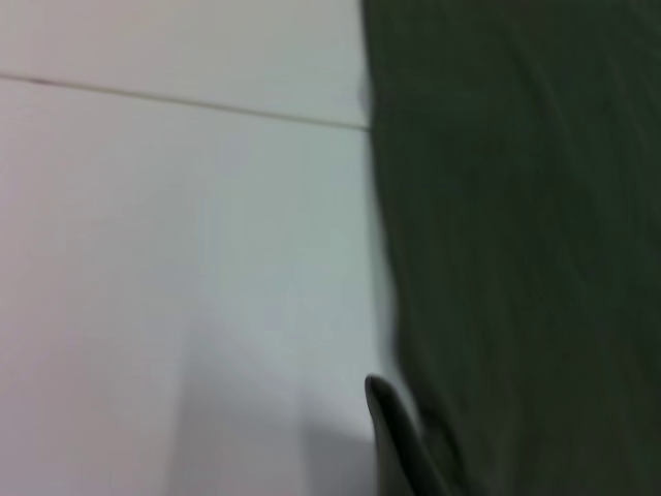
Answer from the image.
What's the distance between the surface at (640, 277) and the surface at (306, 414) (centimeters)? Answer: Estimated: 21.6 centimeters.
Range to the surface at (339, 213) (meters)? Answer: 0.334 meters, roughly.
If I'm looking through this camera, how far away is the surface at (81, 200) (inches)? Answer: That's 11.7 inches.
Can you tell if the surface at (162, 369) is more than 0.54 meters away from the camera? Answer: No
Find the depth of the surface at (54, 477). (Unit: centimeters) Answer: Roughly 23.8 centimeters from the viewpoint.
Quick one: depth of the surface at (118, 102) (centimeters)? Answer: It's about 33.0 centimeters away.
